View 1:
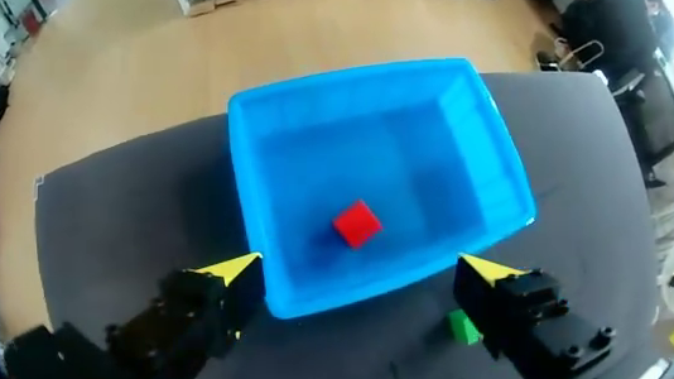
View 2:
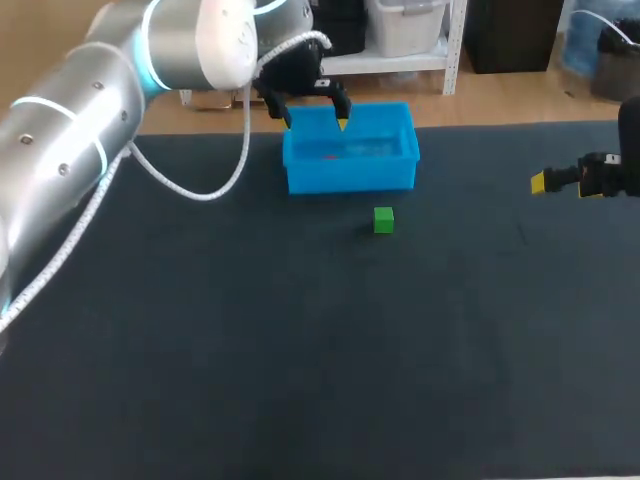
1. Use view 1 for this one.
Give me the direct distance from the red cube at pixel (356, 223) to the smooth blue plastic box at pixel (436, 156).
11.9 centimeters.
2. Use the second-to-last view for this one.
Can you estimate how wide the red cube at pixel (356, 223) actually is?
3.2 centimeters.
